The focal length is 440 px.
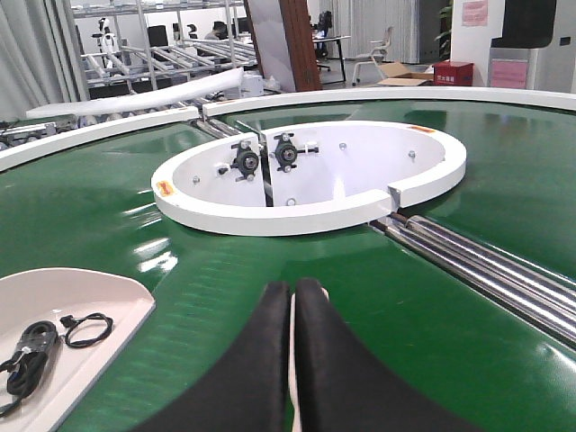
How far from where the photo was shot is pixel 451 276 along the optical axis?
0.554m

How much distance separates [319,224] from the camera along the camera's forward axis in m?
0.672

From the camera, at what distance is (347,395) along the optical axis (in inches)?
2.78

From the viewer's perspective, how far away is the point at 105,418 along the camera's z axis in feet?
1.309

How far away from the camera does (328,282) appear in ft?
1.851

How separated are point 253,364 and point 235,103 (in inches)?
64.28

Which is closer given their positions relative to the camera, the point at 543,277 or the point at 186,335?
the point at 186,335

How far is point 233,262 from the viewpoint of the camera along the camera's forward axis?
2.063 ft

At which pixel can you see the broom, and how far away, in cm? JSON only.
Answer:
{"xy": [292, 325], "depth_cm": 10.4}

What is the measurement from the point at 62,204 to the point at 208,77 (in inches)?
50.68

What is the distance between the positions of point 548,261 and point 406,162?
0.547 metres

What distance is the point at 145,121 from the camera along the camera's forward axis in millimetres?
1471

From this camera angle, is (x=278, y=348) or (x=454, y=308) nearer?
(x=278, y=348)

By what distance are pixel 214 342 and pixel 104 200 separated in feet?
1.760

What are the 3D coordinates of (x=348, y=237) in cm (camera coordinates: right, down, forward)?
(8.9, 5.4, 67.0)

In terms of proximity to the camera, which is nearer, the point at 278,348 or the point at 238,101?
the point at 278,348

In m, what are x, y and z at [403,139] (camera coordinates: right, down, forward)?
(0.278, -0.151, 1.086)

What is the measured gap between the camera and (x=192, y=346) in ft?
1.558
